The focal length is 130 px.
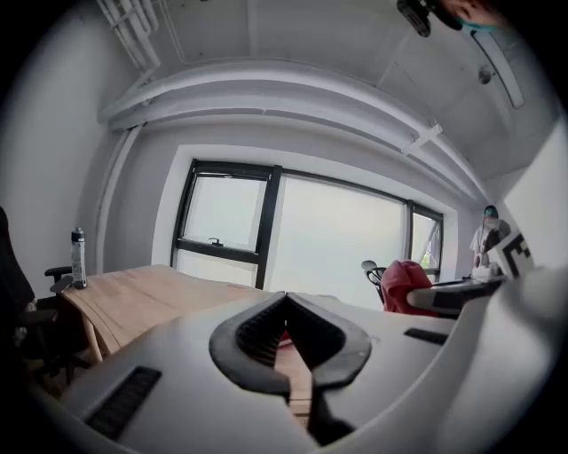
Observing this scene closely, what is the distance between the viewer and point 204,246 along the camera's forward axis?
1176 millimetres

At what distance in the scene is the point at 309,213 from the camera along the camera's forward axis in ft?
4.299

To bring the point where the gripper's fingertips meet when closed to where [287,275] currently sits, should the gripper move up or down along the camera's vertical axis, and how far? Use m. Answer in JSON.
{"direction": "down", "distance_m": 0.417}

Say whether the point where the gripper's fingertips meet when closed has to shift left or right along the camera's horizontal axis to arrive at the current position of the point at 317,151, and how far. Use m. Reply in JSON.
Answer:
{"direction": "right", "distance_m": 0.274}

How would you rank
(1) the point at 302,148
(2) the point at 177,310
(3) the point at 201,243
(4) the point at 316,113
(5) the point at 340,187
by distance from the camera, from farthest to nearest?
(5) the point at 340,187 → (3) the point at 201,243 → (1) the point at 302,148 → (4) the point at 316,113 → (2) the point at 177,310

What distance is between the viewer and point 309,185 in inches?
52.79

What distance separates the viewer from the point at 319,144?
101.1 centimetres

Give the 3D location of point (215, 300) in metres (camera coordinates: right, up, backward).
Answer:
(-0.339, -0.368, -0.577)

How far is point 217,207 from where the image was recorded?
1281mm

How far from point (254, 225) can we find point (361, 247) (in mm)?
1129

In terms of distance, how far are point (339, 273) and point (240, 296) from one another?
99.1 centimetres

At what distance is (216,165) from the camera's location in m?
1.260

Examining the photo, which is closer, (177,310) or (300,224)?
(177,310)

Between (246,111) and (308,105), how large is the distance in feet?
1.649

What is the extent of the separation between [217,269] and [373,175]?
1.731 meters

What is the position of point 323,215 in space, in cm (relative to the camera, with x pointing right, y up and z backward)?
(40.4, 11.6, -131.1)

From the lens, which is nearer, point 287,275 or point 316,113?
point 316,113

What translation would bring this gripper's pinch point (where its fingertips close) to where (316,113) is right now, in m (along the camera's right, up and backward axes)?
(0.235, 0.884, -0.689)

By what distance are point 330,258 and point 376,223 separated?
68.2 centimetres

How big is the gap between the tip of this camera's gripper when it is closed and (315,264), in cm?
122.6

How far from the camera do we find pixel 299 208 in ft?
4.309

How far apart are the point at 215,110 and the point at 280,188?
37.16 inches

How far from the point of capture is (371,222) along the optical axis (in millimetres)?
1321

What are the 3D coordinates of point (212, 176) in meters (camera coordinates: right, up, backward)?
(-0.743, 0.524, -1.266)

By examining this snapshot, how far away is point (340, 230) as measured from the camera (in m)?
1.299

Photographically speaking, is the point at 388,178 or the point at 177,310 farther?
the point at 388,178

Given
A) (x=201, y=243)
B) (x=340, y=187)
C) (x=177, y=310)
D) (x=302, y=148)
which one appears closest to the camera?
(x=177, y=310)
